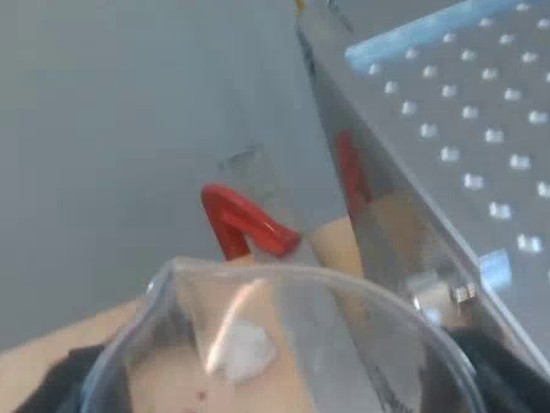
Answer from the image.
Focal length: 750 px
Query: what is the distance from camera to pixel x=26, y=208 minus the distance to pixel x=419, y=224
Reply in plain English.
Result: Relative to the camera, pixel x=26, y=208 is deeper than pixel x=419, y=224 by 89.1 cm.
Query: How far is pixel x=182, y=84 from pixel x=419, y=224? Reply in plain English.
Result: Pixel x=182, y=84 and pixel x=419, y=224 are 87.3 cm apart.
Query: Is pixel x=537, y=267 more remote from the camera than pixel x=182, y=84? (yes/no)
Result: no
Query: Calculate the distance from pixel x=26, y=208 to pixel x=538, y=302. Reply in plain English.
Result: The vector from pixel x=26, y=208 to pixel x=538, y=302 has a length of 106.7 cm.
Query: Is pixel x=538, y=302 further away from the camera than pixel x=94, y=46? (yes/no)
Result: no
